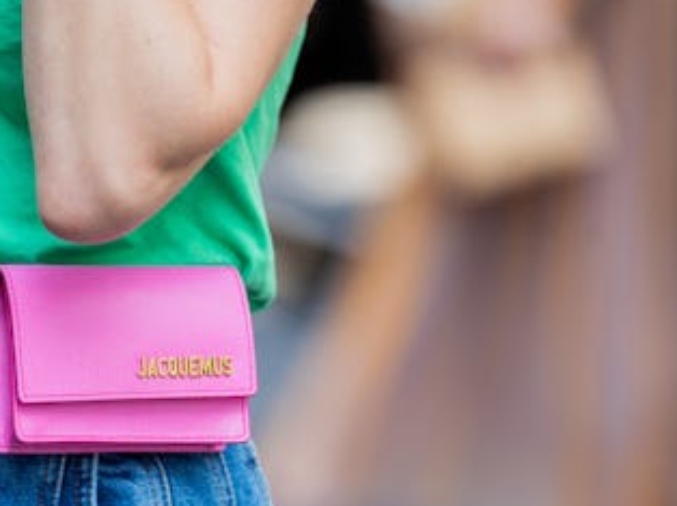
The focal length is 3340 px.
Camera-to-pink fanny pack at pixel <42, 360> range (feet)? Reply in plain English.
Its depth is about 6 feet.
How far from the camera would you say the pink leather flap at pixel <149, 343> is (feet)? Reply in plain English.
Estimated at 6 feet.
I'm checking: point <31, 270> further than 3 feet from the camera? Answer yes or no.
yes
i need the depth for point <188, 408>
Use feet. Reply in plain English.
Looks like 6 feet.
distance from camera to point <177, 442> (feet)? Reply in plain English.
6 feet, roughly.
